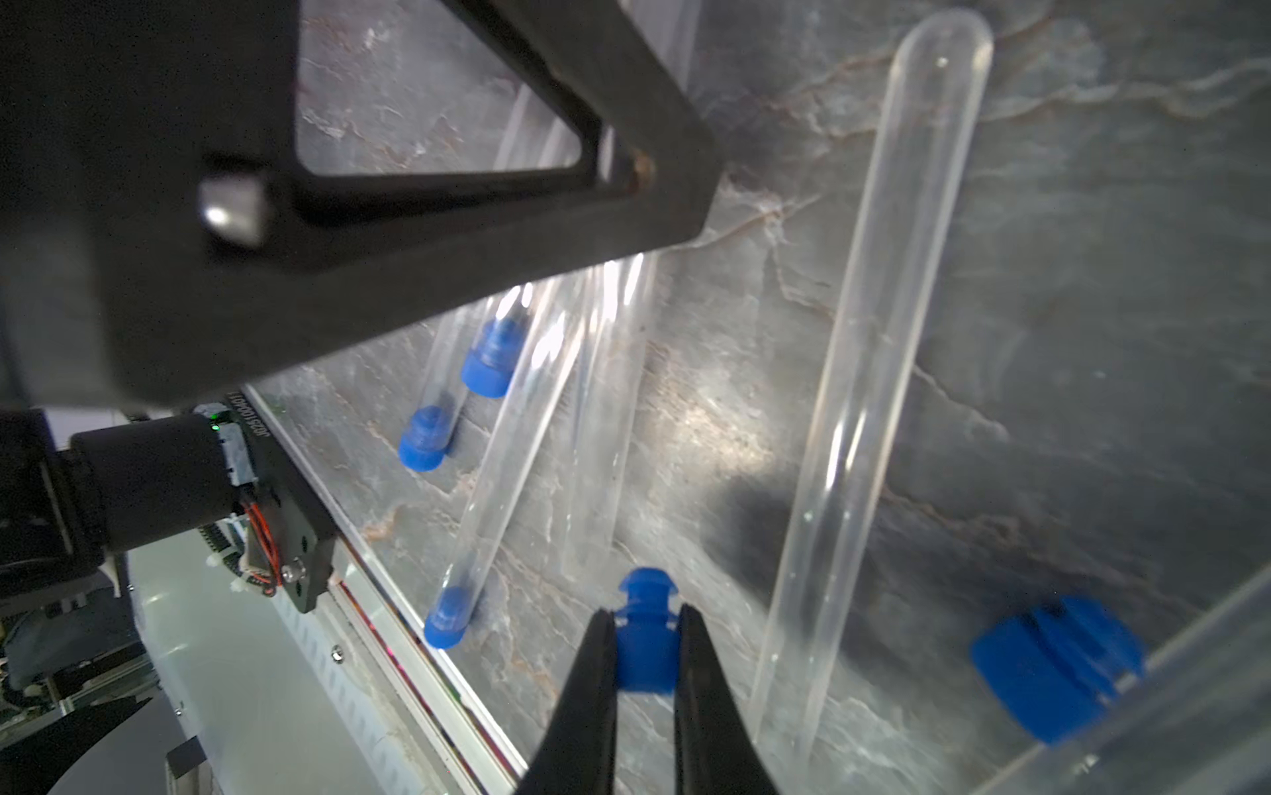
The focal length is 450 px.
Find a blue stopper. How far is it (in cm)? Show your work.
Position in the image: (1052, 658)
Opposite edges: (1004, 705), (1114, 618)
Apparent size = sqrt((1114 - 1004)^2 + (705 - 618)^2) = 140 px
Physical size: about 2.2 cm
Distance = focal length * physical size / apparent size = 450 * 2.2 / 140 = 7.1 cm
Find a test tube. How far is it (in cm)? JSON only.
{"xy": [937, 75], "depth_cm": 7.6}
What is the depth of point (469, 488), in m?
0.17
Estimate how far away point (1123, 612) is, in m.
0.07
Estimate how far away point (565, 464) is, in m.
0.14
